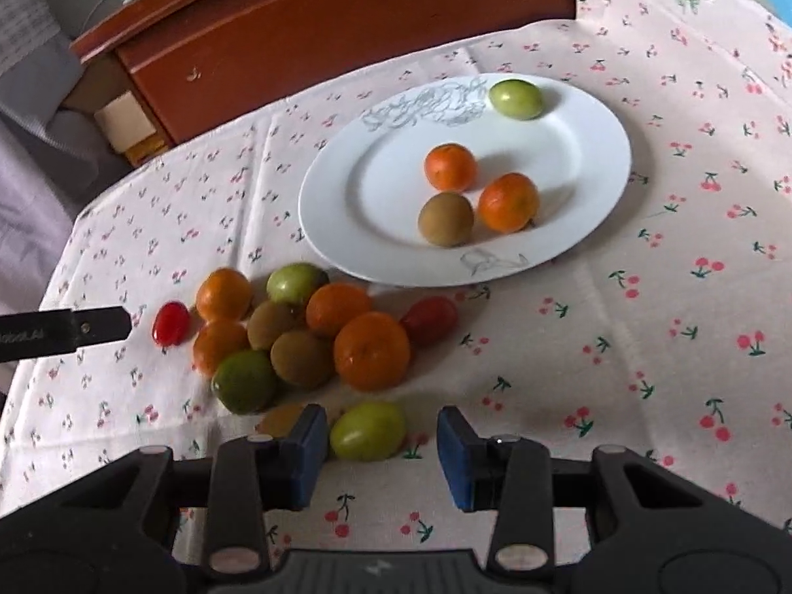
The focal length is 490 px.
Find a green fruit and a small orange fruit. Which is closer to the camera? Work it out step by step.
Green fruit: at (371, 430), depth ≈ 18.5 cm
Small orange fruit: at (450, 168), depth ≈ 26.3 cm
Compare the depths: 18.5 < 26.3
Answer: green fruit
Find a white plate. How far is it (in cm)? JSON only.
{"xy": [363, 192], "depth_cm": 30.6}
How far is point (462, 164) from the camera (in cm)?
26.3
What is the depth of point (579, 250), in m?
0.227
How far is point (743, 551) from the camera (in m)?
0.047
